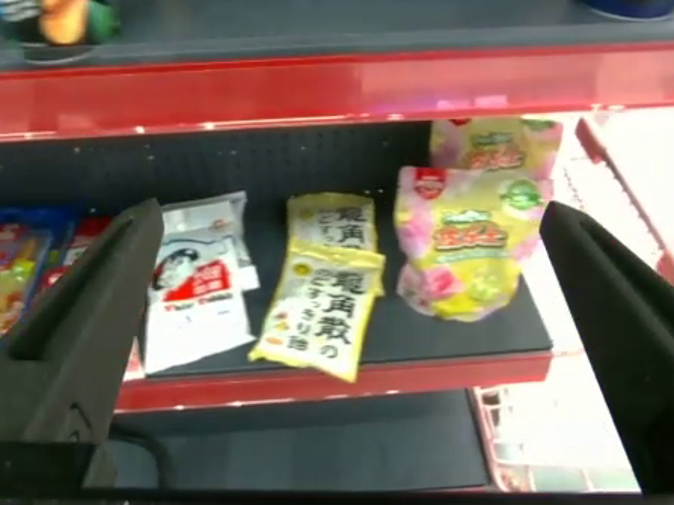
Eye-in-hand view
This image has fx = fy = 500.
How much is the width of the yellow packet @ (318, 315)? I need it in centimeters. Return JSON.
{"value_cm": 12.5}
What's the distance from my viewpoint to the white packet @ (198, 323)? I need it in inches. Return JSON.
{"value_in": 24.6}
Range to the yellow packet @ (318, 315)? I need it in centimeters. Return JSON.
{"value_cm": 63.1}
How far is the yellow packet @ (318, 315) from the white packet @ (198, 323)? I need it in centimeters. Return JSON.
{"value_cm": 15.2}
